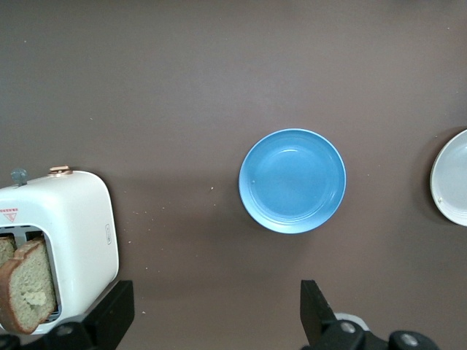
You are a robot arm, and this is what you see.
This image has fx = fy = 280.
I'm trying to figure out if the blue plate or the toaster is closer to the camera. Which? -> The toaster, it seems.
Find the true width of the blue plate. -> 7.8 in or so.
